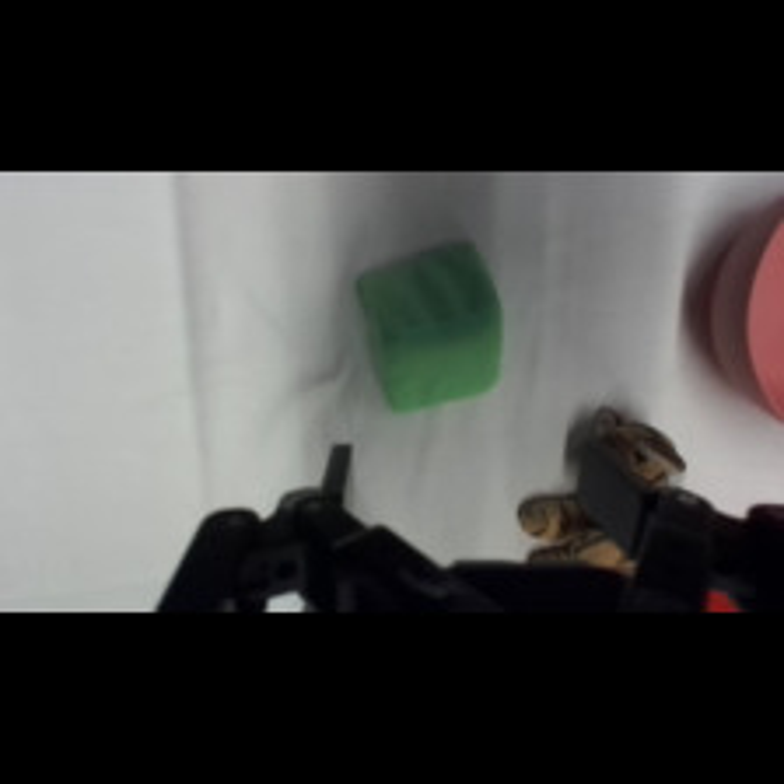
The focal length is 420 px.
Operator: How far does the pink bowl at pixel x=750, y=306 lie from the point of view of this shot in m?
Robot: 0.240 m
Operator: What's the green triangle at pixel x=428, y=327's width in m?
Robot: 0.080 m
Operator: At what distance from the camera does the green triangle at pixel x=428, y=327 appear in m?
Robot: 0.251 m
